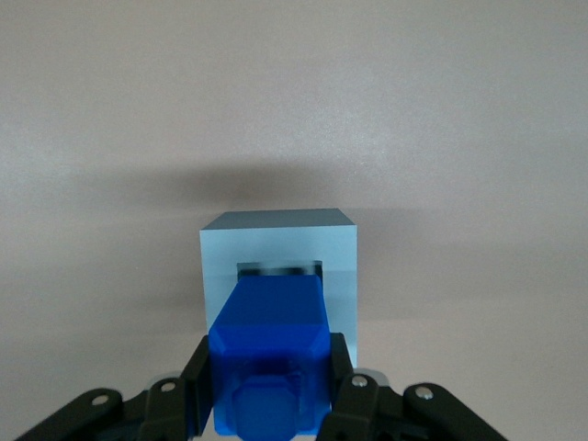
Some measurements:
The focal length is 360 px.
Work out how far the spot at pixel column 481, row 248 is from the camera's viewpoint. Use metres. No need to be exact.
0.29m or so.
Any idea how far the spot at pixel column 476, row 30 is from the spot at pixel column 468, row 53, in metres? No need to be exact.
Around 0.02m, point to point.
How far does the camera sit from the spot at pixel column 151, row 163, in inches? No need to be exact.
Approximately 11in.
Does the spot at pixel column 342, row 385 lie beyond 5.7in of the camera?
No
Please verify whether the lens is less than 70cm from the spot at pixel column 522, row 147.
Yes
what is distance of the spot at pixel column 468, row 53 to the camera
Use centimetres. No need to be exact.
Estimated at 27cm.
